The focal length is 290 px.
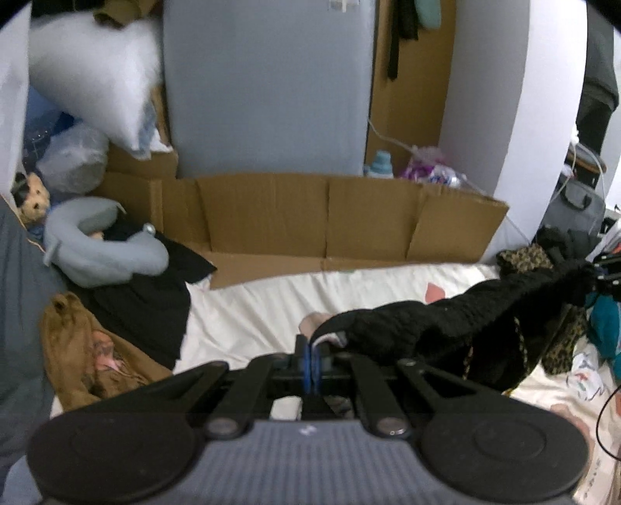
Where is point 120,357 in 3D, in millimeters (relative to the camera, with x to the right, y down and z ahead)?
(-288, 132, 346)

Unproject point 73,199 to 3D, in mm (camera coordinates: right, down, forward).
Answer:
(-529, -155, 458)

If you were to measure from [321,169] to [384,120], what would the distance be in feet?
1.070

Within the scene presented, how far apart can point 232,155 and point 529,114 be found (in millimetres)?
697

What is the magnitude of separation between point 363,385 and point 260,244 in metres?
0.650

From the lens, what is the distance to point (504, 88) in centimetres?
45.4

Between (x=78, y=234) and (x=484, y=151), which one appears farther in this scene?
(x=484, y=151)

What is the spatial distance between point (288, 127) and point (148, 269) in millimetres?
409

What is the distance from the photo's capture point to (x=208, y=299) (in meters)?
0.546

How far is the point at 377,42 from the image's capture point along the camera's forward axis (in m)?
0.603

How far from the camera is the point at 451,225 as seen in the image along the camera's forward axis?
637 mm

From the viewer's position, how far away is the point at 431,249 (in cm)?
68.9

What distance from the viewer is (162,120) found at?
1.705 ft

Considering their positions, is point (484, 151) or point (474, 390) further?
point (484, 151)

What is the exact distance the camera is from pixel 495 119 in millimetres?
518

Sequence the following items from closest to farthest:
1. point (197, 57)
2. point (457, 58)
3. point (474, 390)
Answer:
point (474, 390)
point (197, 57)
point (457, 58)

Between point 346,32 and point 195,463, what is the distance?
2.203ft

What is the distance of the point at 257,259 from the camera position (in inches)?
27.77

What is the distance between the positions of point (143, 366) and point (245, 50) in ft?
2.020

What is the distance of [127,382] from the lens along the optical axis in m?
0.324

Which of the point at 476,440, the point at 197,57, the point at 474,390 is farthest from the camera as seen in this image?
the point at 197,57

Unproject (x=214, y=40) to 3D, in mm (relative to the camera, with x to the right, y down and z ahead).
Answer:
(-204, -473, 432)

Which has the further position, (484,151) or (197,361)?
(484,151)
